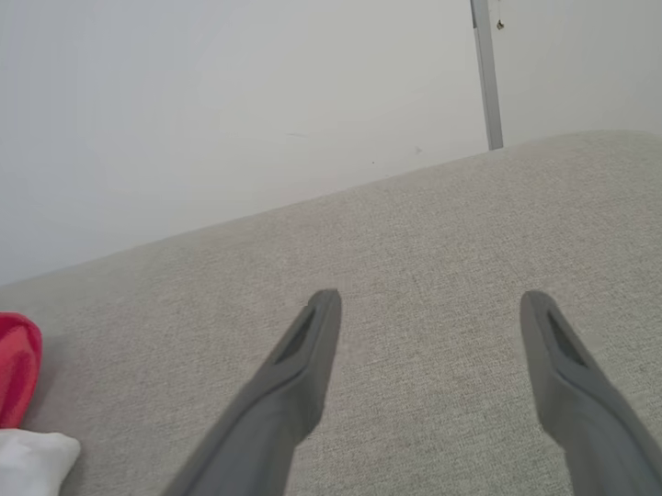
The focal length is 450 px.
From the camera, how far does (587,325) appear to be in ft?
0.71

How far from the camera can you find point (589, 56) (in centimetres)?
60.6

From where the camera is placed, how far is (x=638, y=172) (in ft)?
1.08

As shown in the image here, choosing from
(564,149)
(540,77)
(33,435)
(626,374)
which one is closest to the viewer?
(626,374)

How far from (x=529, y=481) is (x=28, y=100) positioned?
0.62 m

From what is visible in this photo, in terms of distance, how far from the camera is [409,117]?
0.59m

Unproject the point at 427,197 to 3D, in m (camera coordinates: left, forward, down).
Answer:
(-0.080, 0.375, -0.043)

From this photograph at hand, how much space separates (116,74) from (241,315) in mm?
386

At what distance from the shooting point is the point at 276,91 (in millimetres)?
567

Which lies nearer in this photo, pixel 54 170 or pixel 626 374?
pixel 626 374

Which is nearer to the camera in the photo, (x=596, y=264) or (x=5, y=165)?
(x=596, y=264)

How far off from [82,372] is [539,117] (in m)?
0.64

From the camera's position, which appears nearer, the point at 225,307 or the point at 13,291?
the point at 225,307

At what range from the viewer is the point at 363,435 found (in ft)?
0.69

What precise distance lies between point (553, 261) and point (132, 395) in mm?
251

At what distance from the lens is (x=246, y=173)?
61.5cm

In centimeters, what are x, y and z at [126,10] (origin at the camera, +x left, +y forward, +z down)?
(21.5, 51.8, -25.3)

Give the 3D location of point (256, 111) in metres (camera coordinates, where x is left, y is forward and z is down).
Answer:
(0.089, 0.578, -0.167)

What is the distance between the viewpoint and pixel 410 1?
1.707ft

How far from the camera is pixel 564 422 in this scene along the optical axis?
77mm

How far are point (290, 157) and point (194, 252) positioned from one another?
0.781ft

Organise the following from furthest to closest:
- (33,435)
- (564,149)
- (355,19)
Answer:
(355,19) → (564,149) → (33,435)

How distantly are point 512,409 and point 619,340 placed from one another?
0.214 ft
